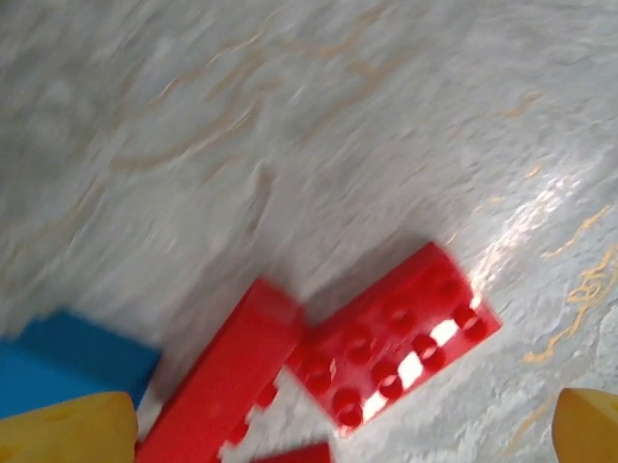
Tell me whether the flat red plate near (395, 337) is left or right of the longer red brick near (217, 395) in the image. Right
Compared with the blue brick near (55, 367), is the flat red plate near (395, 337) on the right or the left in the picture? Right
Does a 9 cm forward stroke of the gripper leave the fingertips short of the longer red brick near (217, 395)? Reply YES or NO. NO
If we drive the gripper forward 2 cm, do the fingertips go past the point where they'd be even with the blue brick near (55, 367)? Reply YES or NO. NO
